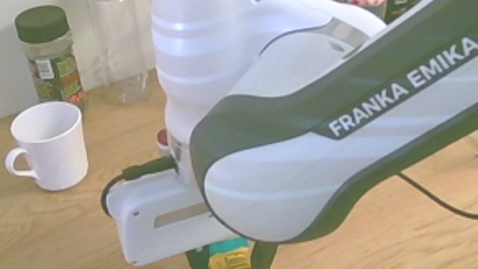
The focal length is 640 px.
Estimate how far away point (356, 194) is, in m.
0.337
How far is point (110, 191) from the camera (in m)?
0.509
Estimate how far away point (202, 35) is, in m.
0.415
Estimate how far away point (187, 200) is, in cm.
52.5
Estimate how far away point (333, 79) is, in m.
0.311
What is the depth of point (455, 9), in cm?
27.0
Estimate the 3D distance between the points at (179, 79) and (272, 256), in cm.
24.7
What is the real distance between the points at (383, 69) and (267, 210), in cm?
10.4
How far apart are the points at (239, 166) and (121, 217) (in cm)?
19.8
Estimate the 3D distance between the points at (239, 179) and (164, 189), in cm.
17.7
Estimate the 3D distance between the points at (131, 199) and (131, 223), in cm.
2.2
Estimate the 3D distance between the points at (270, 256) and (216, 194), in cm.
27.2
